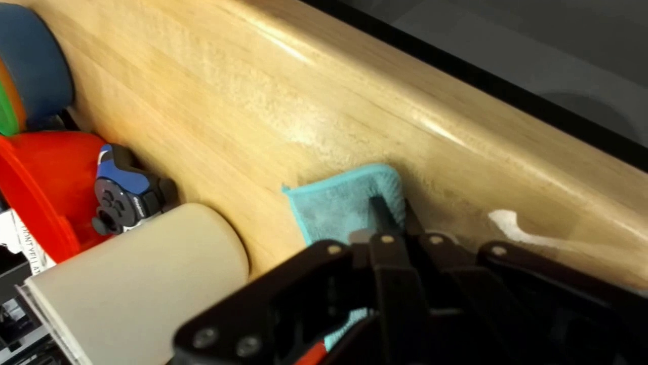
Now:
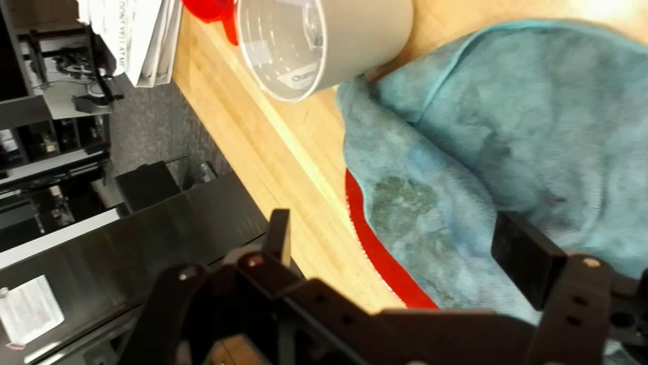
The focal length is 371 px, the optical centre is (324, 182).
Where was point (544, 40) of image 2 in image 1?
hidden
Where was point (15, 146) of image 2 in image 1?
[21, 316]
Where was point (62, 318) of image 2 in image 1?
out of view
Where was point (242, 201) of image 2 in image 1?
hidden
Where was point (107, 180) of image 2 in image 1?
hidden
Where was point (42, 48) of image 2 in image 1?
hidden
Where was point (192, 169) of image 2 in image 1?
hidden
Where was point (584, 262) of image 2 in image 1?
on the gripper
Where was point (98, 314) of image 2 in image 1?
out of view
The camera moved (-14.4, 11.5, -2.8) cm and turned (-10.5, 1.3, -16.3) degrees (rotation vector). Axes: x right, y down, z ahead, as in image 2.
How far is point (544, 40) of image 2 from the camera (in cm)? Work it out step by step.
Same point in image 1: hidden, so can't triangulate
Depth by eye ≈ 24.2 cm
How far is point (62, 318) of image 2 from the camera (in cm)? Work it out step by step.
Same point in image 1: out of view, so can't triangulate
Depth by eye ≈ 168.9 cm
